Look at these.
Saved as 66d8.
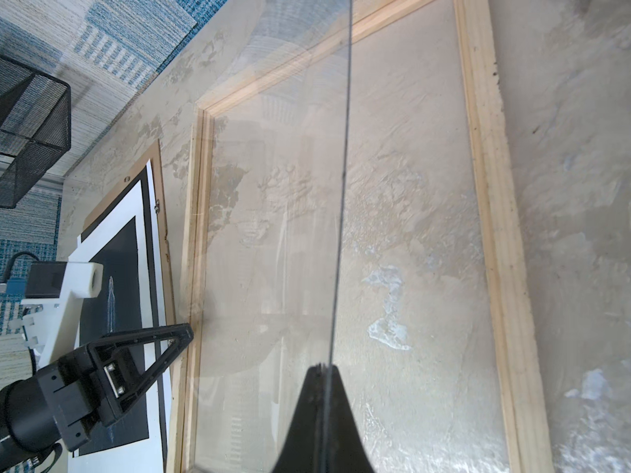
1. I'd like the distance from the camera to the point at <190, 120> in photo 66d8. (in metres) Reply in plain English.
The estimated depth of the point at <190, 120> in photo 66d8 from the camera is 0.399 m.
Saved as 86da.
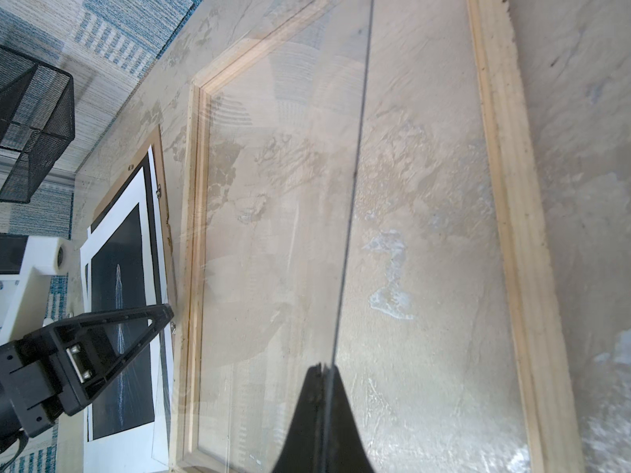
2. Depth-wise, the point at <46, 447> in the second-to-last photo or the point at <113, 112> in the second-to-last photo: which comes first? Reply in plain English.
Between the point at <46, 447> in the second-to-last photo and the point at <113, 112> in the second-to-last photo, the one that comes first in depth is the point at <46, 447> in the second-to-last photo.
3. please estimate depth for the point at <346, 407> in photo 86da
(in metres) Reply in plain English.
The point at <346, 407> in photo 86da is at a depth of 0.075 m.
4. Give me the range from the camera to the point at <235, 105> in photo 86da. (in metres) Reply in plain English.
The image puts the point at <235, 105> in photo 86da at a depth of 0.319 m.
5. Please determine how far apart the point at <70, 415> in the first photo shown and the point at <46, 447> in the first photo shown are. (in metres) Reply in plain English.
The point at <46, 447> in the first photo shown lies at a distance from the point at <70, 415> in the first photo shown of about 0.050 m.
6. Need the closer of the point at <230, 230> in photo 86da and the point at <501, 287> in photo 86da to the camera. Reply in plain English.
Of the point at <230, 230> in photo 86da and the point at <501, 287> in photo 86da, the shallower in depth is the point at <501, 287> in photo 86da.
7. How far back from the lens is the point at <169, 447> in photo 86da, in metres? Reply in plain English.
The distance from the camera to the point at <169, 447> in photo 86da is 0.315 m.
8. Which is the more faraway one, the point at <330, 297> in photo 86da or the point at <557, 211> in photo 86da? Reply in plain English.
Comparing how far the point at <330, 297> in photo 86da and the point at <557, 211> in photo 86da are from the camera, the farther is the point at <330, 297> in photo 86da.
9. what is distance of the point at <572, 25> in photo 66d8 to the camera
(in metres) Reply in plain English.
The image puts the point at <572, 25> in photo 66d8 at a depth of 0.162 m.
